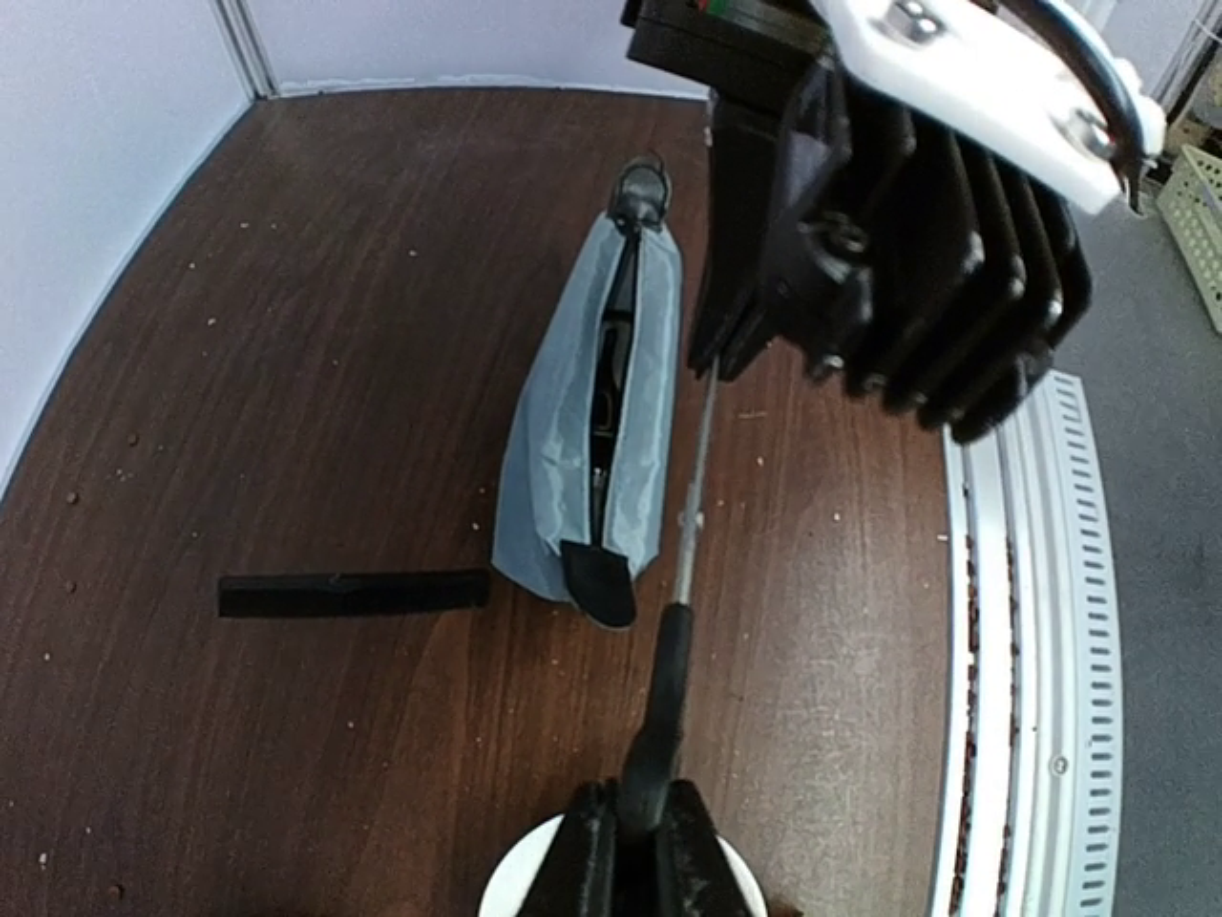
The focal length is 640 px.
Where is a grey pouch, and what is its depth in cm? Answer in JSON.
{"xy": [583, 472], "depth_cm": 26.7}
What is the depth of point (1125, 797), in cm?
27.4
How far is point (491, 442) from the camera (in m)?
0.38
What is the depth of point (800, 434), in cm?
38.1
